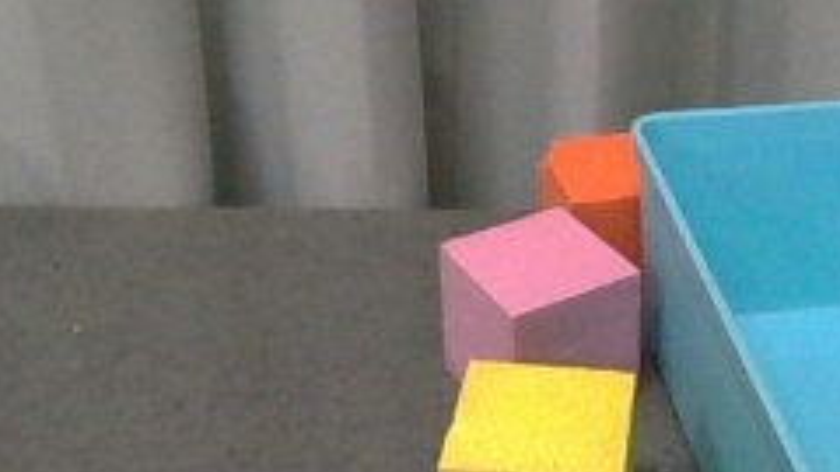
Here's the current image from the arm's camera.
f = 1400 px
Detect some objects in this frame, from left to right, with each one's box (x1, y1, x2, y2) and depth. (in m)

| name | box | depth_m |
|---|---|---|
| pink cube | [441, 210, 640, 378] | 0.534 |
| orange cube | [539, 133, 644, 266] | 0.613 |

